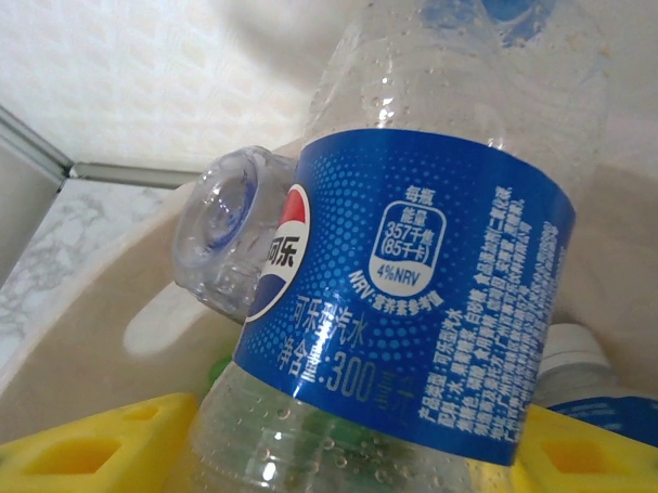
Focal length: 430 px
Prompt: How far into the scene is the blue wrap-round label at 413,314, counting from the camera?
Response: 5.9 cm

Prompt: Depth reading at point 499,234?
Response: 6.2 cm

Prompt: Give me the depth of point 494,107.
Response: 7.0 cm

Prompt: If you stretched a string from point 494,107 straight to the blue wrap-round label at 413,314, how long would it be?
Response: 3.7 cm

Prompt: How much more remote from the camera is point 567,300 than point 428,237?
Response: 11.5 cm

